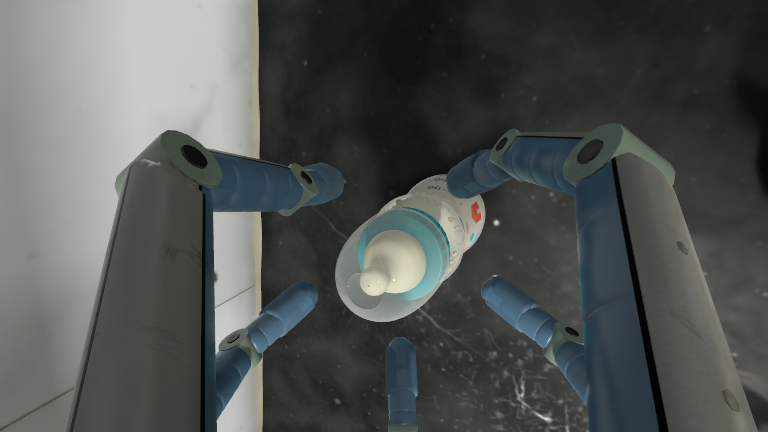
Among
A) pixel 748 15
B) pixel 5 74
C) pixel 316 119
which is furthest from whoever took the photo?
pixel 316 119

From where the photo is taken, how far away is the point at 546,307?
262mm

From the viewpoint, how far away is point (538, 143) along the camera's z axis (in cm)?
9.7

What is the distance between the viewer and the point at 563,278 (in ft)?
0.833

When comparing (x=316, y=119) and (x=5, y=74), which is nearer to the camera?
(x=5, y=74)

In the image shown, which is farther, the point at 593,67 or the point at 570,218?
the point at 570,218

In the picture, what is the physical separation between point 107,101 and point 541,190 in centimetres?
26.3

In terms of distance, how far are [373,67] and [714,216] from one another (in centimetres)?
23.0

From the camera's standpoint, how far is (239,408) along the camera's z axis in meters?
0.366

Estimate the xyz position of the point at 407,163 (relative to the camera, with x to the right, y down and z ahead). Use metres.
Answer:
(0.017, -0.039, 0.277)

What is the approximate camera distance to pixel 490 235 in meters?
0.266

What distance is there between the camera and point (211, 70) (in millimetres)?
267

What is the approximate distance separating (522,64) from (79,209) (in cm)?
26.9

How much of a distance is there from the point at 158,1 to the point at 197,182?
21.9cm

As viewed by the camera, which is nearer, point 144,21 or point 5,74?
point 5,74

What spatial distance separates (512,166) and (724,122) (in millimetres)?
178

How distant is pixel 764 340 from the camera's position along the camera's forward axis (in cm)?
21.9

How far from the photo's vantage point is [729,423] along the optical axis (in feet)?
0.121

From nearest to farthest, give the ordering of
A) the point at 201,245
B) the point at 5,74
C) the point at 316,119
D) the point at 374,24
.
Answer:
1. the point at 201,245
2. the point at 5,74
3. the point at 374,24
4. the point at 316,119

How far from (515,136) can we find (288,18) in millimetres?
241

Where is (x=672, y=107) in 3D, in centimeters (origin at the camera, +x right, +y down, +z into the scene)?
(16.2, -6.1, 21.1)

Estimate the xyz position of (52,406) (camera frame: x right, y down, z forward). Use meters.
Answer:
(-0.183, 0.105, 0.208)

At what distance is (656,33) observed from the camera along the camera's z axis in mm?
206
